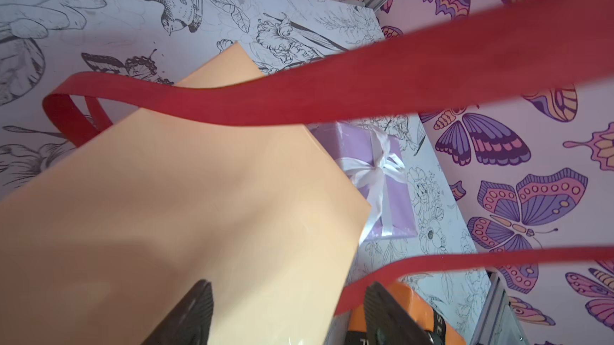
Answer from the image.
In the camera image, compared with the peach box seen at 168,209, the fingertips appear lower.
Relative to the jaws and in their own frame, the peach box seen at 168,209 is 0.059 meters left, 0.016 meters up and 0.031 meters forward.
